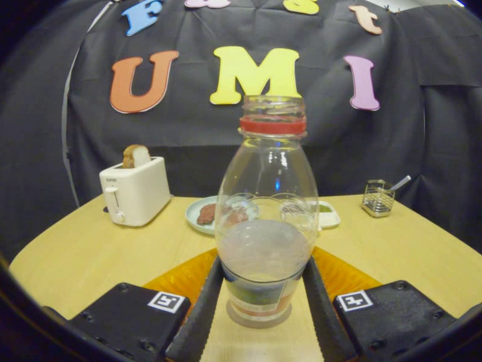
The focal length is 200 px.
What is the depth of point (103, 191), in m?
0.366
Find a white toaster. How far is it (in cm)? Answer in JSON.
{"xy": [136, 191], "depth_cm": 39.8}
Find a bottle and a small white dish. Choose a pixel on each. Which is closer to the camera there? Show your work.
Bottle: pixel (268, 193), depth ≈ 9.0 cm
Small white dish: pixel (206, 229), depth ≈ 41.9 cm
Compare the depths: 9.0 < 41.9
Closer to the camera: bottle
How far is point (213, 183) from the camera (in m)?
0.709
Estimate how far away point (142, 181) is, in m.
0.422
